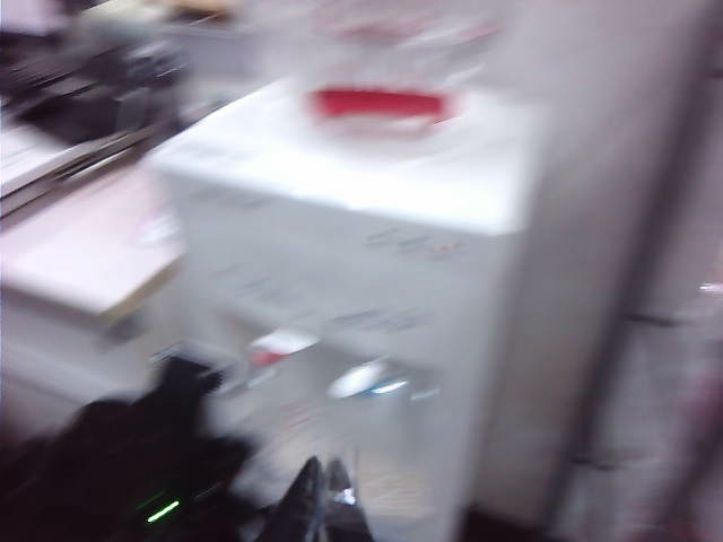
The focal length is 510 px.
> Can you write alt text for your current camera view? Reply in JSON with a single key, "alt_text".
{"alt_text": "Blurred view of a white box-like object with a red item on top, with dark gripper tips at the bottom edge."}
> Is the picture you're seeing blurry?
Yes, it's very blurry.
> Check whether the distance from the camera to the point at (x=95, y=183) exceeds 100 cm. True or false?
false
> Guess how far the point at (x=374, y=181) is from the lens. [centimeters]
~39.3 cm
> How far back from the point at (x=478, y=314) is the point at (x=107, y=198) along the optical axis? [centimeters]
~39.1 cm
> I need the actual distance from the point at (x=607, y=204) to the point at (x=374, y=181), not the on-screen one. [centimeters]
~35.3 cm
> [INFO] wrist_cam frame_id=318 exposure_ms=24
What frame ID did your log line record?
The log line recorded frame ID 318.
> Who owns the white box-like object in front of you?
I can't tell from the image who owns it.
